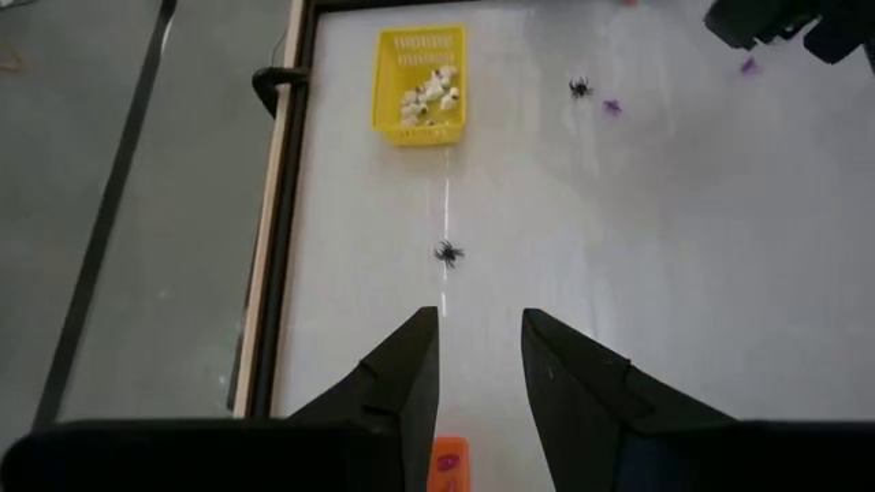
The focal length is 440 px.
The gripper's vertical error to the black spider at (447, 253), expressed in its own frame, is 12.5 centimetres down.
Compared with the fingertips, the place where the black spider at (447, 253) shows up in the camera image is higher.
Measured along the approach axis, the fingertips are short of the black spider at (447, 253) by 39.1 centimetres.
